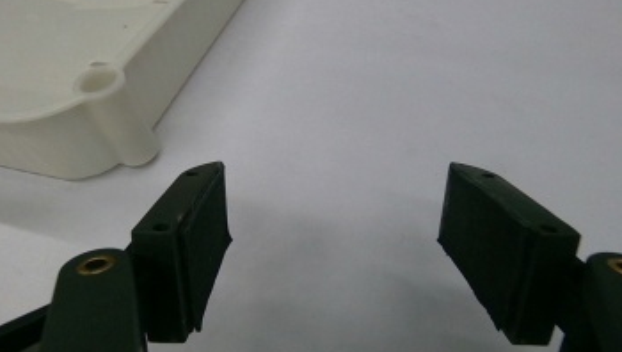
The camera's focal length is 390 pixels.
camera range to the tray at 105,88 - 12.8 cm
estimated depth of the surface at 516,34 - 19.2 cm
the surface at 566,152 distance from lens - 14.5 cm
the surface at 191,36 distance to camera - 17.1 cm
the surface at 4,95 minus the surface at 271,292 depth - 6.3 cm
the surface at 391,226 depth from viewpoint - 12.9 cm
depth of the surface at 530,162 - 14.3 cm
